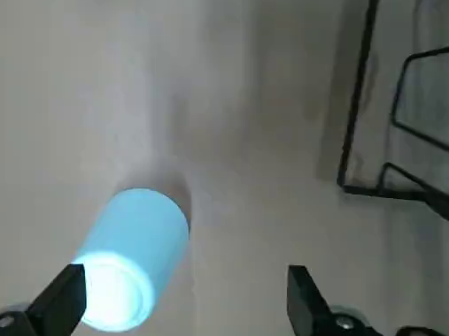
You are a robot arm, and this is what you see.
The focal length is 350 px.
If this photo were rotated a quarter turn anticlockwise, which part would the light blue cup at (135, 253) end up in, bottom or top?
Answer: bottom
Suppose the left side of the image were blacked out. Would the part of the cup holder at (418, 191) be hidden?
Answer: no
